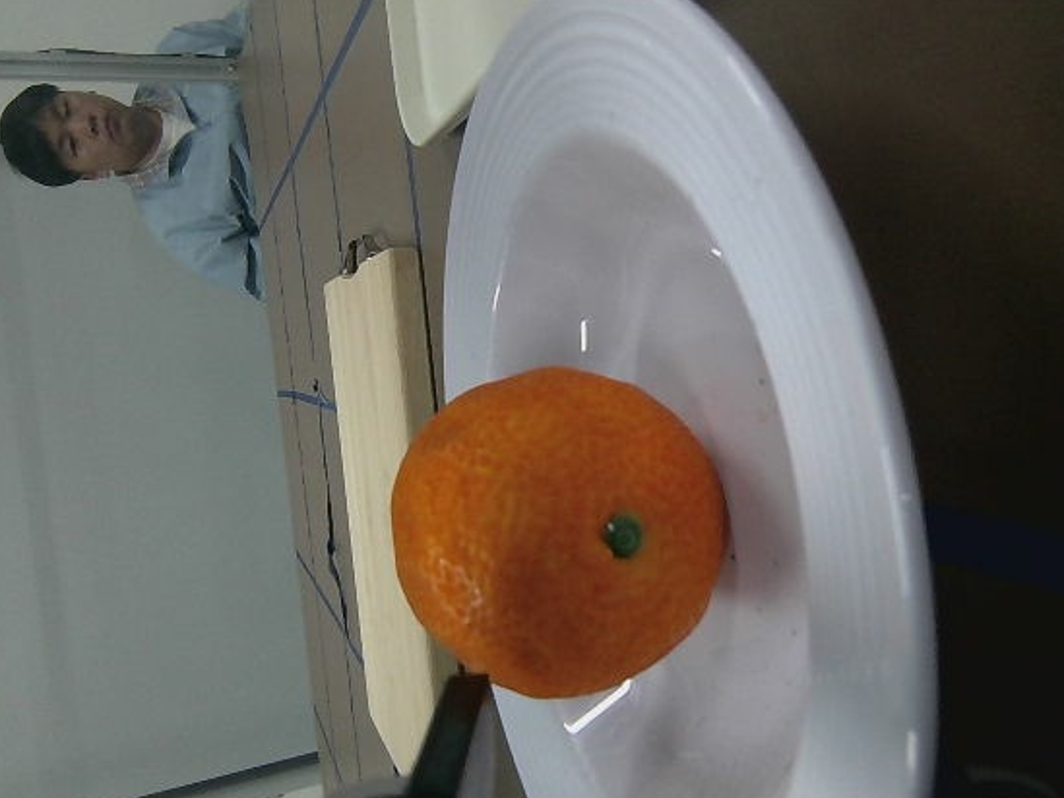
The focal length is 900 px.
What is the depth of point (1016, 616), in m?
0.132
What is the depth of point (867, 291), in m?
0.108
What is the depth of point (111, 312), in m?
2.104
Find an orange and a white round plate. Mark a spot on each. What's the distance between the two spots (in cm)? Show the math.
Orange: pixel (563, 525), depth ≈ 16.6 cm
White round plate: pixel (648, 235), depth ≈ 20.3 cm
Difference across the image ≈ 6.3 cm
Depth difference = 20.3 − 16.6 = 3.7 cm
Total distance = √(difference across the image² + depth difference²) = √(6.3² + 3.7²) = 7.3 cm
